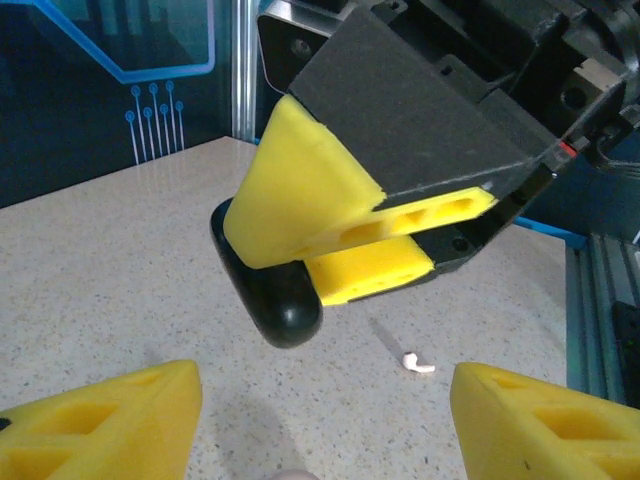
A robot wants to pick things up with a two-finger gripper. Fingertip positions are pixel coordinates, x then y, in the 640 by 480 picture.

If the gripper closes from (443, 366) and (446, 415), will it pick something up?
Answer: No

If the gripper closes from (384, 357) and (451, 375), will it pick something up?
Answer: Yes

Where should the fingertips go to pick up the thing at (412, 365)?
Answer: [[410, 381], [411, 350]]

